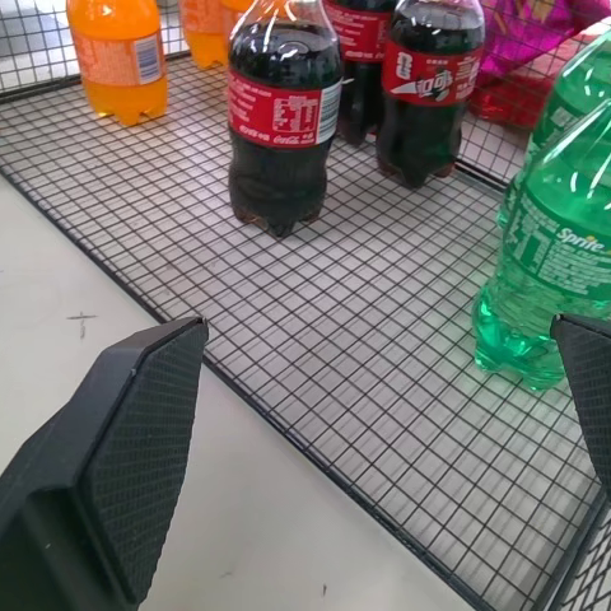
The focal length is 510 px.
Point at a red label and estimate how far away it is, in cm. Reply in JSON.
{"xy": [423, 79], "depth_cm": 31.0}
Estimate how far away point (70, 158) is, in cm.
35.5
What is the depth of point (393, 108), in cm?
33.2
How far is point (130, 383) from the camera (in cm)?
7.1
